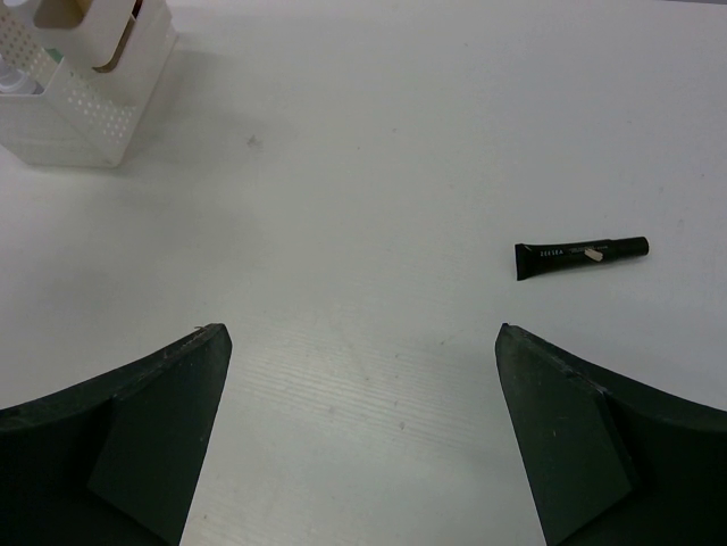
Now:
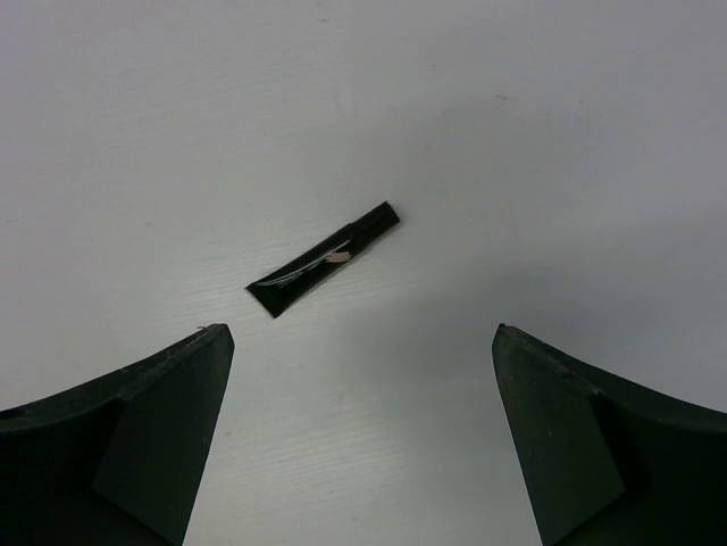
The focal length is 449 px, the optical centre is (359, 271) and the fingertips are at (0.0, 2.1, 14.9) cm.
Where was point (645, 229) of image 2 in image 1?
out of view
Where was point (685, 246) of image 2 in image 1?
out of view
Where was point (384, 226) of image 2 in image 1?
[638, 250]
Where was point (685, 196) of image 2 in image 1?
out of view
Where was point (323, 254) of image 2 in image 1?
[584, 247]
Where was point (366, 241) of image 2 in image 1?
[620, 254]
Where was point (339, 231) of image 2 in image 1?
[601, 239]
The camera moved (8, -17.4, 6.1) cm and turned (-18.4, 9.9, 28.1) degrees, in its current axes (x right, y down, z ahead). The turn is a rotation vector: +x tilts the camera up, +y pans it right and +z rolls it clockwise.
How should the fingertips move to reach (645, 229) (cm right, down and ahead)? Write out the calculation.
Match in image 1: out of view, so can't triangulate
Depth by eye ≈ 25.8 cm
Right of the camera ≈ 16.7 cm
Down from the camera ≈ -2.4 cm
From the fingertips = (right, down, depth) − fingertips = (16.7, -2.4, 25.8) − (0.0, 2.1, 14.9) = (16.7, -4.5, 10.9) cm
Would the fingertips close on that exact spot? no
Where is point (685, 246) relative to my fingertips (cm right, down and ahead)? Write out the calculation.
Match in image 1: out of view, so can't triangulate
Depth by eye ≈ 25.6 cm
Right of the camera ≈ 18.9 cm
Down from the camera ≈ -1.4 cm
From the fingertips = (right, down, depth) − fingertips = (18.9, -1.4, 25.6) − (0.0, 2.1, 14.9) = (18.9, -3.5, 10.7) cm
Would the fingertips close on that exact spot? no
